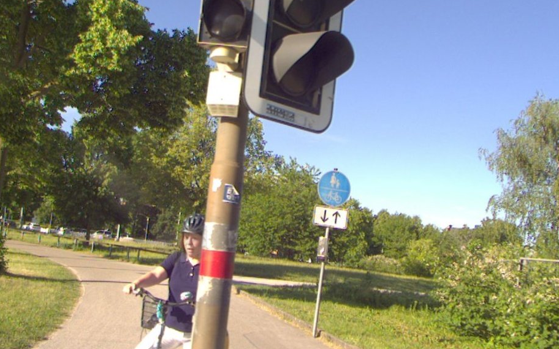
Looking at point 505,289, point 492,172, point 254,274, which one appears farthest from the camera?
point 492,172

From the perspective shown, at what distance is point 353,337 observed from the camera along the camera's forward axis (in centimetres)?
1030

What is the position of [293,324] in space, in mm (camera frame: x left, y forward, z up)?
(-270, 11483, -2801)

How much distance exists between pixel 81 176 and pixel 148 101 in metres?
21.9

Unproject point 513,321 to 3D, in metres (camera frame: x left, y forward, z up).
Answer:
(-4.24, 10.99, -2.58)

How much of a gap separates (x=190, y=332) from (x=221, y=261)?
961 mm

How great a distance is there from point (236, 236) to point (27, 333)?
5455 mm

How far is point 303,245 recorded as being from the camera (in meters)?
57.2

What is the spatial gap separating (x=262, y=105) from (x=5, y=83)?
1094 centimetres

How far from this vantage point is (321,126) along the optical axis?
3.53m

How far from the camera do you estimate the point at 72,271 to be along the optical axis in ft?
58.8

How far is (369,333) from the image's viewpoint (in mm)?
11313

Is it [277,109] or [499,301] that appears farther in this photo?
[499,301]

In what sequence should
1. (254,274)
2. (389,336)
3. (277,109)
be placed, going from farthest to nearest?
(254,274)
(389,336)
(277,109)

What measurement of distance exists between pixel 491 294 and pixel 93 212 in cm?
2629

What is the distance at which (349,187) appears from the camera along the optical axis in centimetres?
1065

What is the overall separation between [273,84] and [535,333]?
936 centimetres

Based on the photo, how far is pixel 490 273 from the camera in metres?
14.6

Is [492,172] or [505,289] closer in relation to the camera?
[505,289]

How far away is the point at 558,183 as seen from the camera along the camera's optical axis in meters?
32.0

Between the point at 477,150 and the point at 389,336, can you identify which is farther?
the point at 477,150

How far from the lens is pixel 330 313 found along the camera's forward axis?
13930 millimetres

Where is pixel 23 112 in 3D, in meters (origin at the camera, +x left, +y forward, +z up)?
(5.52, 13.01, 1.27)
